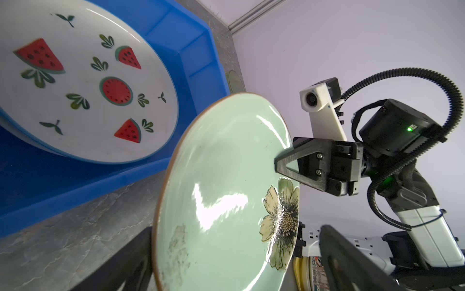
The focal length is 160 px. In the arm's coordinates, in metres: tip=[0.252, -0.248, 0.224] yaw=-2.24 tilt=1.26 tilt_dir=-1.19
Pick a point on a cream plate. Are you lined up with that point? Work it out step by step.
Cream plate: pixel (226, 219)
Spot straight below the gripper: (189, 238)
Error right in the picture: about 0.036 m
Error up in the picture: about 0.014 m
Picture right, in the arm's axes = (cos(yaw), sin(yaw)) = (cos(-2.24), sin(-2.24)) = (-0.620, -0.784)
Picture up, in the arm's axes = (-sin(yaw), cos(yaw)) = (0.784, -0.620)
Move = error right * picture right + error up * picture up = 0.036 * (-0.620, -0.784) + 0.014 * (0.784, -0.620) = (-0.011, -0.037) m
Goal = tip + move = (0.252, -0.248) + (-0.011, -0.037) = (0.241, -0.285) m
Length of the move = sqrt((-0.011)^2 + (-0.037)^2) = 0.039 m
Lined up (within 0.02 m)? 0.039 >= 0.02, so no
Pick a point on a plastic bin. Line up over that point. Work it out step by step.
Plastic bin: pixel (47, 183)
Spot straight below the gripper: (189, 238)
Error right in the picture: about -0.053 m
Error up in the picture: about 0.050 m
Picture right, in the arm's axes = (cos(yaw), sin(yaw)) = (cos(-2.24), sin(-2.24)) = (-0.620, -0.784)
Picture up, in the arm's axes = (-sin(yaw), cos(yaw)) = (0.784, -0.620)
Move = error right * picture right + error up * picture up = -0.053 * (-0.620, -0.784) + 0.050 * (0.784, -0.620) = (0.072, 0.011) m
Goal = tip + move = (0.252, -0.248) + (0.072, 0.011) = (0.324, -0.237) m
Length of the move = sqrt(0.072^2 + 0.011^2) = 0.073 m
Lined up before moving (within 0.02 m)? 0.073 >= 0.02, so no
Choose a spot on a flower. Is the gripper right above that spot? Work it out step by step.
Flower: pixel (280, 223)
Spot straight below the gripper: (189, 238)
Error right in the picture: about 0.132 m
Error up in the picture: about 0.015 m
Picture right, in the arm's axes = (cos(yaw), sin(yaw)) = (cos(-2.24), sin(-2.24)) = (-0.620, -0.784)
Picture up, in the arm's axes = (-sin(yaw), cos(yaw)) = (0.784, -0.620)
Move = error right * picture right + error up * picture up = 0.132 * (-0.620, -0.784) + 0.015 * (0.784, -0.620) = (-0.070, -0.113) m
Goal = tip + move = (0.252, -0.248) + (-0.070, -0.113) = (0.182, -0.361) m
Length of the move = sqrt((-0.070)^2 + (-0.113)^2) = 0.133 m
Lined up (within 0.02 m)? 0.133 >= 0.02, so no
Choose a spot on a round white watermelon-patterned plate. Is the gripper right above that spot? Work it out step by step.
Round white watermelon-patterned plate: pixel (89, 98)
Spot straight below the gripper: (189, 238)
Error right in the picture: about -0.058 m
Error up in the picture: about 0.140 m
Picture right, in the arm's axes = (cos(yaw), sin(yaw)) = (cos(-2.24), sin(-2.24)) = (-0.620, -0.784)
Picture up, in the arm's axes = (-sin(yaw), cos(yaw)) = (0.784, -0.620)
Move = error right * picture right + error up * picture up = -0.058 * (-0.620, -0.784) + 0.140 * (0.784, -0.620) = (0.146, -0.041) m
Goal = tip + move = (0.252, -0.248) + (0.146, -0.041) = (0.398, -0.289) m
Length of the move = sqrt(0.146^2 + (-0.041)^2) = 0.152 m
Lined up (within 0.02 m)? 0.152 >= 0.02, so no
